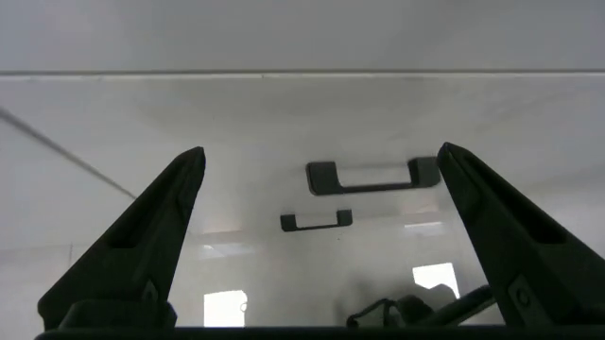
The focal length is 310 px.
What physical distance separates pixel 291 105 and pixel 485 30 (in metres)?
0.092

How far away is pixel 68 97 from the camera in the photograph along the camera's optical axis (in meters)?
0.133

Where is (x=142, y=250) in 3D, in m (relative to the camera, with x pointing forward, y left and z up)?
(0.079, 0.040, -0.019)

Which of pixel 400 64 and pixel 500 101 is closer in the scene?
pixel 400 64

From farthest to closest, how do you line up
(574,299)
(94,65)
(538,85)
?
(538,85)
(94,65)
(574,299)

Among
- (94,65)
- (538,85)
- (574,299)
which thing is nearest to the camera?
(574,299)

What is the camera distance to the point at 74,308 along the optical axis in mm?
64

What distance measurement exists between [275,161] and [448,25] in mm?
143

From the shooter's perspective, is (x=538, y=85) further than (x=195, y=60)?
Yes

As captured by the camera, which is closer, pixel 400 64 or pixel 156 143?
pixel 400 64

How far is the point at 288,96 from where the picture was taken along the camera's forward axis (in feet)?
0.502

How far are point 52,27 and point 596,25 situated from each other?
214 mm

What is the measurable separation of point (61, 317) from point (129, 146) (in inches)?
5.36

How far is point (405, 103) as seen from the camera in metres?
0.173

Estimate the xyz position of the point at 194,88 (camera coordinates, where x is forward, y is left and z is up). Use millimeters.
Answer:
(138, 47, 39)

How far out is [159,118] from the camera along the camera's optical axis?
0.157 metres

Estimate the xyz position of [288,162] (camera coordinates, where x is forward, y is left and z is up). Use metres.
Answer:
(0.239, 0.009, 0.010)

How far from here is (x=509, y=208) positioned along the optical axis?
0.095 m

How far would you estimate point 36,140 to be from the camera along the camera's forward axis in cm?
16.1

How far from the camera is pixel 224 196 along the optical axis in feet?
1.022

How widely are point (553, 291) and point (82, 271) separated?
11.2 cm

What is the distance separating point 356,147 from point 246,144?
8.0cm

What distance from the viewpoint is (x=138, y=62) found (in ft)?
0.395
